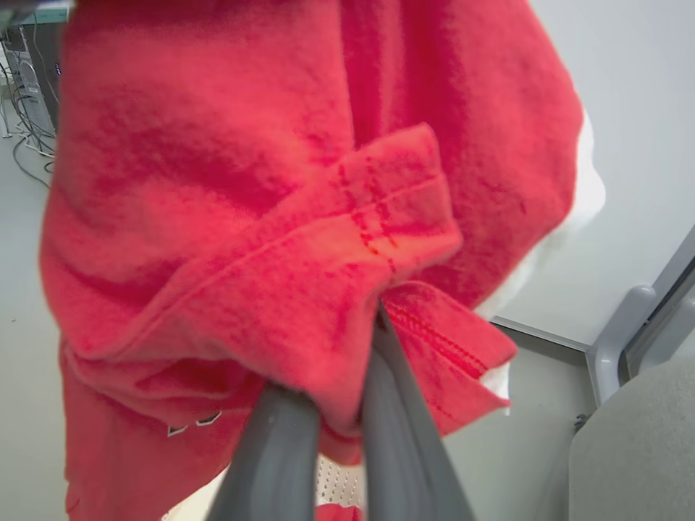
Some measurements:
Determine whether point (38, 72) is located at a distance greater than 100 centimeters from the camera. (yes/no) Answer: yes
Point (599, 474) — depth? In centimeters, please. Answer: about 38.6 centimeters
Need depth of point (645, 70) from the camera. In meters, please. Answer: about 0.456 meters
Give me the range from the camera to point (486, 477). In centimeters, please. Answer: about 56.0 centimeters
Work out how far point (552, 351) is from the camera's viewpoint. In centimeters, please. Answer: about 78.8 centimeters
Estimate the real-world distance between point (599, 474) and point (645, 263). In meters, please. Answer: about 0.377 meters
